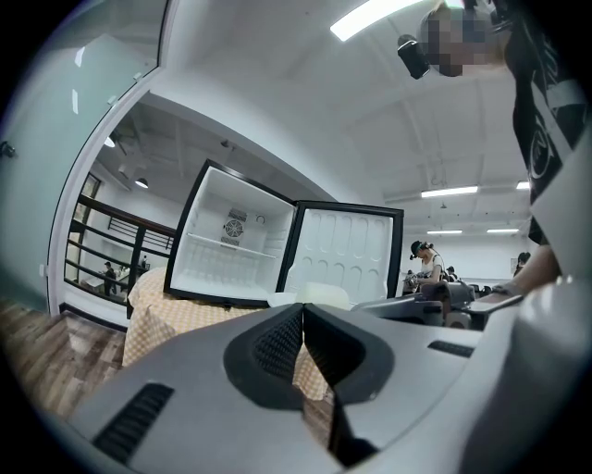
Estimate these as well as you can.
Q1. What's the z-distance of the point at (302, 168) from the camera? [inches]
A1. 74.4

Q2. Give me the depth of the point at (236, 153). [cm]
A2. 269.3

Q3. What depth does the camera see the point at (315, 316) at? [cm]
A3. 9.0

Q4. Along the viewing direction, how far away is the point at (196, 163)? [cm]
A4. 281.6

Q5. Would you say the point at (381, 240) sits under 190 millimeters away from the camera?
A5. Nope.

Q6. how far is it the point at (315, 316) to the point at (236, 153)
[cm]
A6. 351.4

